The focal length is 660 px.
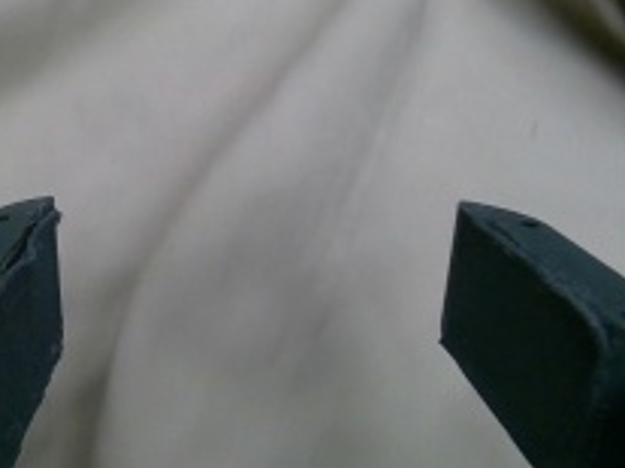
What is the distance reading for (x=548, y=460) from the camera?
86mm

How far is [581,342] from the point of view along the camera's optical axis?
0.080 meters

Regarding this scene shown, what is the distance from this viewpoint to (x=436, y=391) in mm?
174

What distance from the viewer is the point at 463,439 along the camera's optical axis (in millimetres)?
171

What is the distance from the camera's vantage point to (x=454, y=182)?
0.209 meters

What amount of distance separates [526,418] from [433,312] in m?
0.094

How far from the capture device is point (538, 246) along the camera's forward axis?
0.094m

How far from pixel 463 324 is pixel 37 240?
0.065 meters

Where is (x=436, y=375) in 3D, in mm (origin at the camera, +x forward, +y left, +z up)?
(176, -30, -36)

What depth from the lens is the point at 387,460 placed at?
16.5 cm

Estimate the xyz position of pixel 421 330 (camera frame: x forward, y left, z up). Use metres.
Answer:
(0.180, -0.027, -0.025)

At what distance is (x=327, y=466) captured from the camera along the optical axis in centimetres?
16.1

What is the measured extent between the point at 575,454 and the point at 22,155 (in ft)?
0.495

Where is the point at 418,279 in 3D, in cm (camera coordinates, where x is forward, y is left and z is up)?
(18.8, -2.8, -1.2)

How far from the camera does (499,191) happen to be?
0.213 metres
